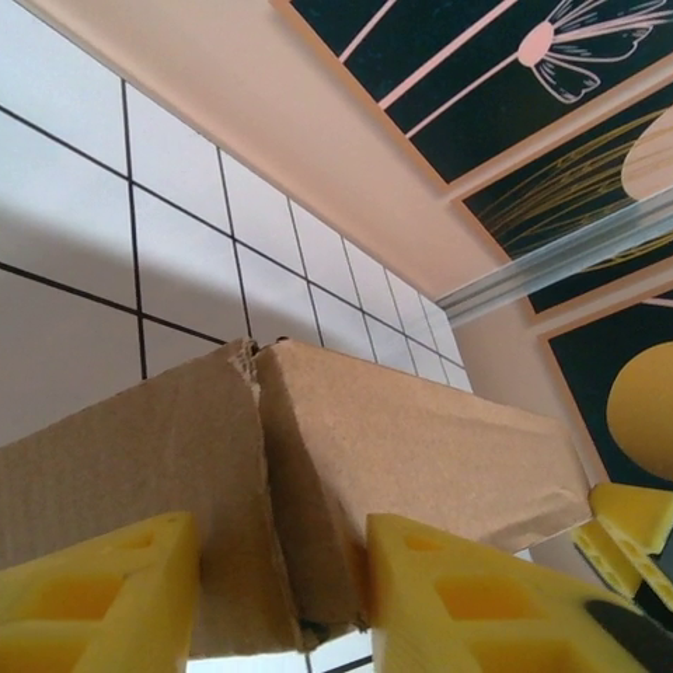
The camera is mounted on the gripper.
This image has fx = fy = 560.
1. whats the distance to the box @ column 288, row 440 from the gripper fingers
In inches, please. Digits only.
0.7
